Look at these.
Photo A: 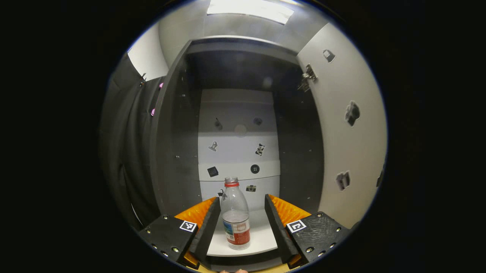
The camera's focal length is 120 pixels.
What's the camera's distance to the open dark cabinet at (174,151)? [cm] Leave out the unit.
22
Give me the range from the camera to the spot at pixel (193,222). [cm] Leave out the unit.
8
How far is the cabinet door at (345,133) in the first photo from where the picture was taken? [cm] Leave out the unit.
19
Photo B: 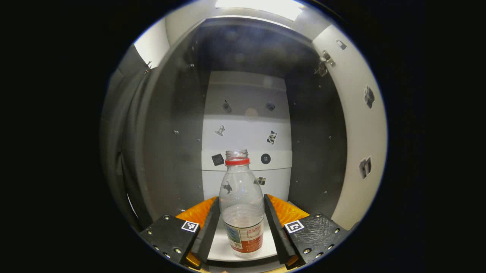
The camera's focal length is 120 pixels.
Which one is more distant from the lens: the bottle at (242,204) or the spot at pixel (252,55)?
spot at pixel (252,55)
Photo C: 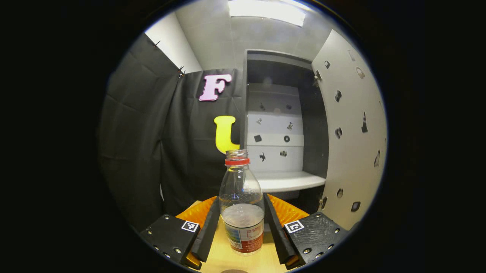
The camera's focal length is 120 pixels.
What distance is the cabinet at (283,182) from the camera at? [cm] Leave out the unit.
43
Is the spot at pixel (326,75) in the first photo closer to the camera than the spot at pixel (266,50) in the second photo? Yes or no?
Yes
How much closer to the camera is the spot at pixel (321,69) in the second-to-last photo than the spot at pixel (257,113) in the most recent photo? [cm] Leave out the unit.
46
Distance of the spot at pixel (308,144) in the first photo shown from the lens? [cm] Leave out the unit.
33
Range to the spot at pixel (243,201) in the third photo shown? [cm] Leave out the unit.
12
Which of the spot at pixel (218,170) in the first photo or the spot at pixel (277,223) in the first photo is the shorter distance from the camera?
spot at pixel (277,223) in the first photo
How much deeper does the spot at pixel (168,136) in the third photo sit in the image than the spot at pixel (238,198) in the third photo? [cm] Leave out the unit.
82
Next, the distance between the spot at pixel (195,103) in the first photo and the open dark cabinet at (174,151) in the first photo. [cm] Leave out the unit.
26
